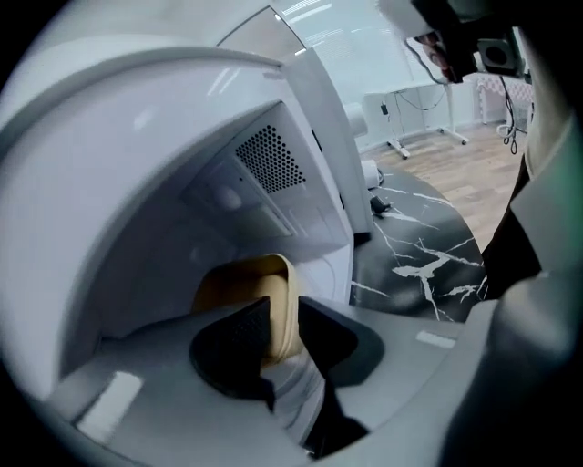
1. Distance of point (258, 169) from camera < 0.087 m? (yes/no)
no
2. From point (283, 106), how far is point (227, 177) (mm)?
103 mm
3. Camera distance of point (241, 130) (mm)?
97 mm
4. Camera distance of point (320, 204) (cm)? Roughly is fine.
14 cm
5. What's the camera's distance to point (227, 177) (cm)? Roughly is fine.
15 cm
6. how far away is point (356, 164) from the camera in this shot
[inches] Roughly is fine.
5 in
